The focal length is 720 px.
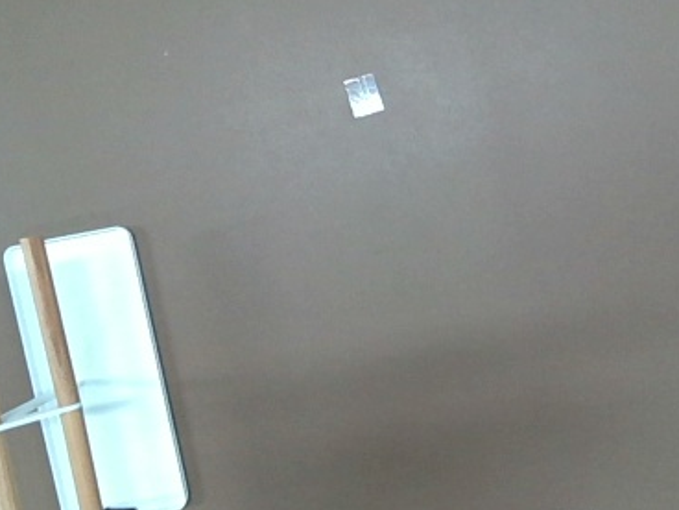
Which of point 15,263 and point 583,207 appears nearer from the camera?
point 583,207

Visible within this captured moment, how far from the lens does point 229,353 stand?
59.2 centimetres

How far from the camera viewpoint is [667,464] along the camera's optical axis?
564 mm

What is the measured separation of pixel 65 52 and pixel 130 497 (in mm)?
364

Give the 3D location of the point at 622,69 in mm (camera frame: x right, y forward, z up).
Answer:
(221, 541, 145)

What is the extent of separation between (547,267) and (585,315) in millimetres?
50

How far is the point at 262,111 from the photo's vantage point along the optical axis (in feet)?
1.877

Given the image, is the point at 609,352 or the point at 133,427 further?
the point at 133,427

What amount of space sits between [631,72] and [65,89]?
0.448 m

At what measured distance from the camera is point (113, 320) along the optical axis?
1.944 ft

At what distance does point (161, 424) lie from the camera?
596 millimetres

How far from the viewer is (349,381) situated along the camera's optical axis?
58.4 cm

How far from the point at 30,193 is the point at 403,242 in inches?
11.94

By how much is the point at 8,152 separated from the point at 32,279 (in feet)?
0.501

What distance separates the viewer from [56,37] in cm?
58.4

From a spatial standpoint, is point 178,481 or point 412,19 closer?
point 412,19

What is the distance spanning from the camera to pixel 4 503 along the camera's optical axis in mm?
476

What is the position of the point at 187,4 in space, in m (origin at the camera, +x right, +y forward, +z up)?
(-0.118, 0.571, 0.196)

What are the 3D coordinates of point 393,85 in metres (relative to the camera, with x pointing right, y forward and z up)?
(0.043, 0.560, 0.133)

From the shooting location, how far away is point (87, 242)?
589mm

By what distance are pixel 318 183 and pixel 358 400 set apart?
178 millimetres
